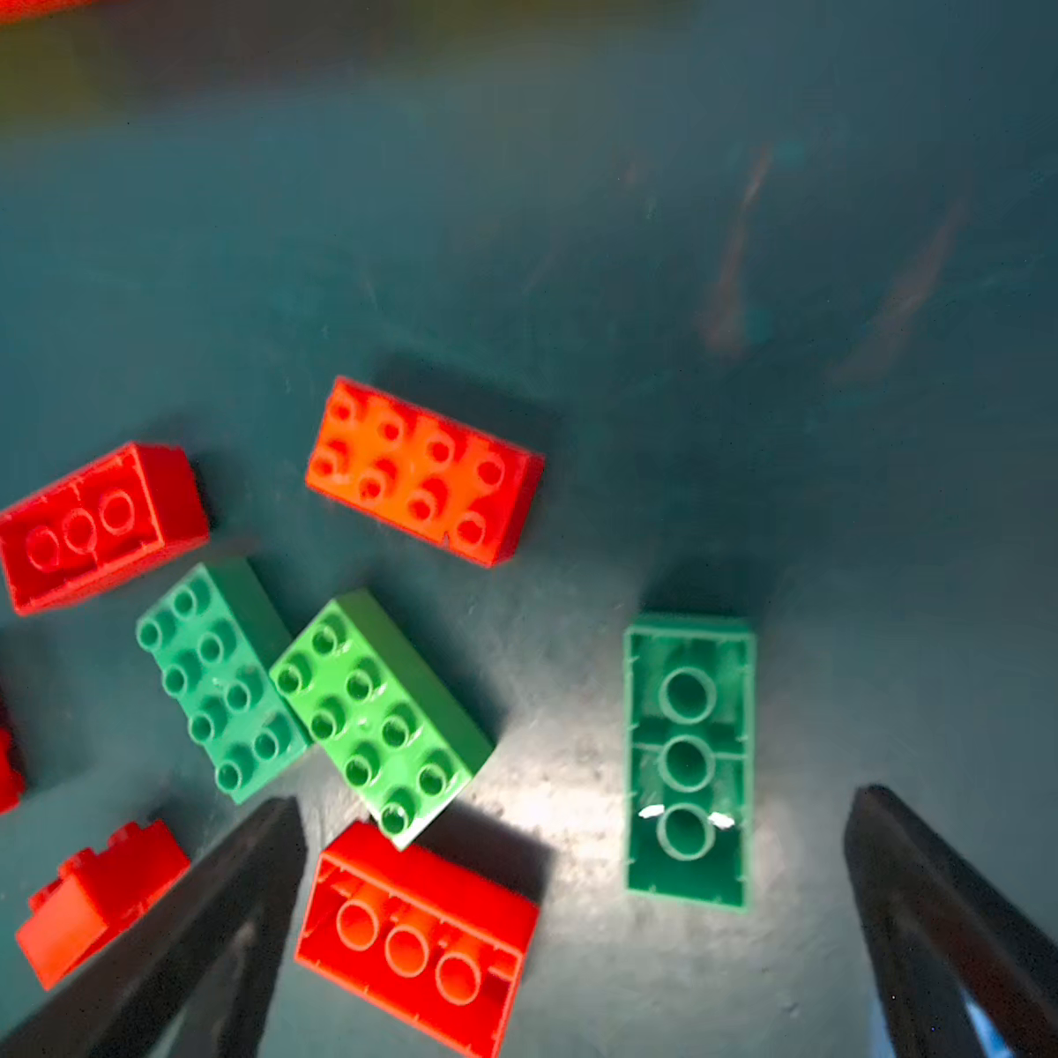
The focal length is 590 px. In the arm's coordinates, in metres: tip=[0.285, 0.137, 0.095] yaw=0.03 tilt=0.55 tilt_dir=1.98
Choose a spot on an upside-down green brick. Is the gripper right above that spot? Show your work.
Upside-down green brick: pixel (688, 761)
Where the gripper would land: (609, 687)
Gap right in the image ≈ 0.023 m
Gap up in the image ≈ -0.013 m
Image right, in the arm's axes = (cos(yaw), sin(yaw)) = (cos(0.03), sin(0.03)) = (1.000, 0.030)
Image up, in the arm's axes = (-sin(yaw), cos(yaw)) = (-0.030, 1.000)
Move = gap right × image right + gap up × image up = 0.023 × (1.000, 0.030) + (-0.013) × (-0.030, 1.000) = (0.023, -0.012) m
New position = tip + move = (0.285, 0.137) + (0.023, -0.012) = (0.308, 0.125) m
Distance to move = √(0.023² + (-0.012)²) = 0.026 m
Lined up (within 0.02 m)? 0.026 ≥ 0.02, so no
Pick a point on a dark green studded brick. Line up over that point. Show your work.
Dark green studded brick: pixel (216, 677)
Where the gripper would land: (609, 687)
Gap right in the image ≈ -0.120 m
Gap up in the image ≈ 0.002 m
Image right, in the arm's axes = (cos(yaw), sin(yaw)) = (cos(0.03), sin(0.03)) = (1.000, 0.030)
Image up, in the arm's axes = (-sin(yaw), cos(yaw)) = (-0.030, 1.000)
Move = gap right × image right + gap up × image up = -0.120 × (1.000, 0.030) + 0.002 × (-0.030, 1.000) = (-0.120, -0.002) m
New position = tip + move = (0.285, 0.137) + (-0.120, -0.002) = (0.165, 0.135) m
Distance to move = √((-0.120)² + (-0.002)²) = 0.120 m
Lined up already (within 0.02 m)? 0.120 ≥ 0.02, so no
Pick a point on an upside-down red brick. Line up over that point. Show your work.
Upside-down red brick: pixel (419, 935)
Where the gripper would land: (609, 687)
Gap right in the image ≈ -0.052 m
Gap up in the image ≈ -0.062 m
Image right, in the arm's axes = (cos(yaw), sin(yaw)) = (cos(0.03), sin(0.03)) = (1.000, 0.030)
Image up, in the arm's axes = (-sin(yaw), cos(yaw)) = (-0.030, 1.000)
Move = gap right × image right + gap up × image up = -0.052 × (1.000, 0.030) + (-0.062) × (-0.030, 1.000) = (-0.050, -0.064) m
New position = tip + move = (0.285, 0.137) + (-0.050, -0.064) = (0.235, 0.073) m
Distance to move = √((-0.050)² + (-0.064)²) = 0.081 m
Lined up already (within 0.02 m)? 0.081 ≥ 0.02, so no
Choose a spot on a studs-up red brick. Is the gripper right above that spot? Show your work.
Studs-up red brick: pixel (423, 473)
Where the gripper would land: (609, 687)
Gap right in the image ≈ -0.048 m
Gap up in the image ≈ 0.058 m
Image right, in the arm's axes = (cos(yaw), sin(yaw)) = (cos(0.03), sin(0.03)) = (1.000, 0.030)
Image up, in the arm's axes = (-sin(yaw), cos(yaw)) = (-0.030, 1.000)
Move = gap right × image right + gap up × image up = -0.048 × (1.000, 0.030) + 0.058 × (-0.030, 1.000) = (-0.050, 0.057) m
New position = tip + move = (0.285, 0.137) + (-0.050, 0.057) = (0.235, 0.194) m
Distance to move = √((-0.050)² + 0.057²) = 0.076 m
Lined up (within 0.02 m)? 0.076 ≥ 0.02, so no
